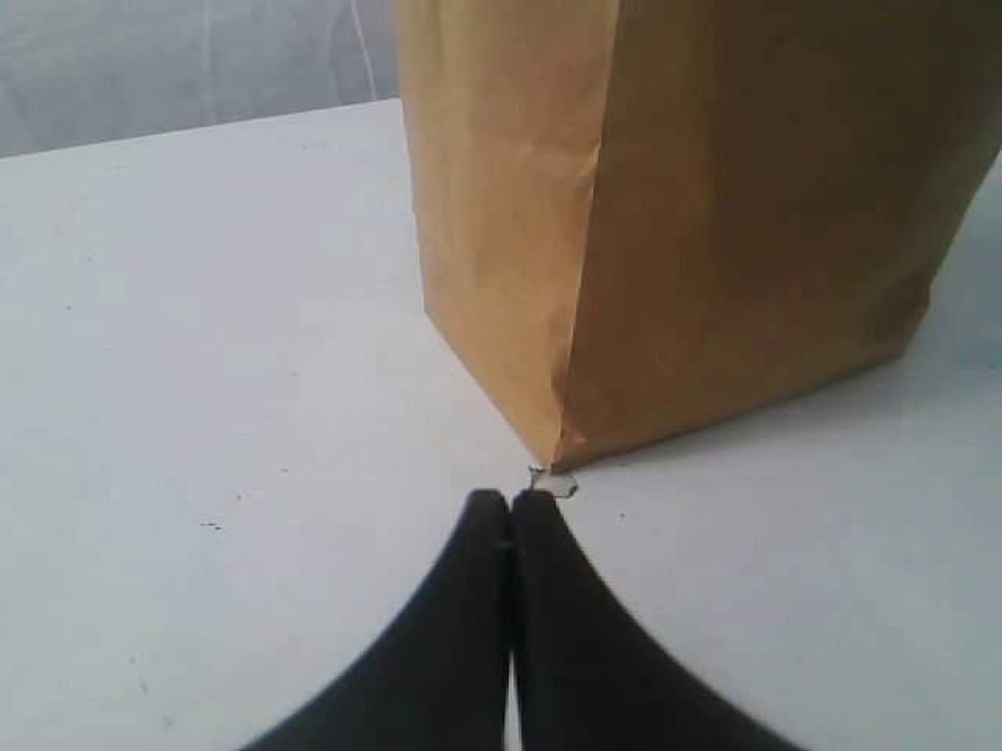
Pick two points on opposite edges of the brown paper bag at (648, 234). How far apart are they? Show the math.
True span ≈ 22.8 cm
Edges: (420, 234), (952, 234)
Span in pixels = 952 - 420 = 532 px
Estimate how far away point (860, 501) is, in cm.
29.8
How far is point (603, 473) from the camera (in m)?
0.317
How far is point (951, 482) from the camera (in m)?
0.303
